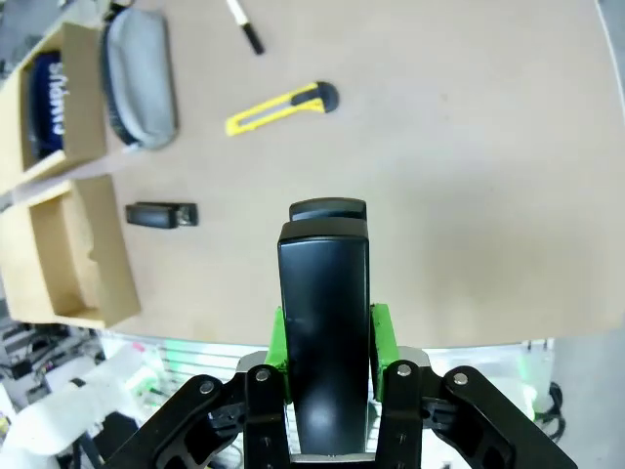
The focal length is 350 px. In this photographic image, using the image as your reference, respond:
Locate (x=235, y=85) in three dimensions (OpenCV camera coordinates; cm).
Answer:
(-9.6, -20.0, 41.9)

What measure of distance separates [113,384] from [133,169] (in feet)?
1.660

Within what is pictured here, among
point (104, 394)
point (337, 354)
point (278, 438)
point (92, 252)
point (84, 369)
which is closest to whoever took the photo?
point (278, 438)

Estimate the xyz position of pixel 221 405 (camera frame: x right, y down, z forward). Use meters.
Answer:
(-0.028, 0.051, 0.100)

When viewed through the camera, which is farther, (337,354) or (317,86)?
(317,86)

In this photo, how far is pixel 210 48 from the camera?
16.49 inches

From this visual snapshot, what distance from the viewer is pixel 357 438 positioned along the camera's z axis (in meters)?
0.120

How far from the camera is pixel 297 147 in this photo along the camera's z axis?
41.1cm

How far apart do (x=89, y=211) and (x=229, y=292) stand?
25.8cm

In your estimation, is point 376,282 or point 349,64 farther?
point 376,282

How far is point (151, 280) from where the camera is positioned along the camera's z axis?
538mm

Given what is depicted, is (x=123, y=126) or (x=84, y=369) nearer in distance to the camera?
(x=123, y=126)

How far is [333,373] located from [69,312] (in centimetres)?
67.0

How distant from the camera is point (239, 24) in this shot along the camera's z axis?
0.399 metres

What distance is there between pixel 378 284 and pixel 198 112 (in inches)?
12.79

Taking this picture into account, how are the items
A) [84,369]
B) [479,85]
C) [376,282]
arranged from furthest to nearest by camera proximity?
[84,369], [376,282], [479,85]

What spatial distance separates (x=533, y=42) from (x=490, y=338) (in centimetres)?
34.8

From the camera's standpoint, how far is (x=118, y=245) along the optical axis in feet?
1.731

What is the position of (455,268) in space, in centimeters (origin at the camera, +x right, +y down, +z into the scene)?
(16.3, 3.0, 38.0)

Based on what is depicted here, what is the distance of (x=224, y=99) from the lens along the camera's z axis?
0.429 metres

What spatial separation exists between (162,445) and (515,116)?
402 mm

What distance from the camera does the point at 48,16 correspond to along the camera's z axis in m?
1.771

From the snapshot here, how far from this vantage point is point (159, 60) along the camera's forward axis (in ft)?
1.365
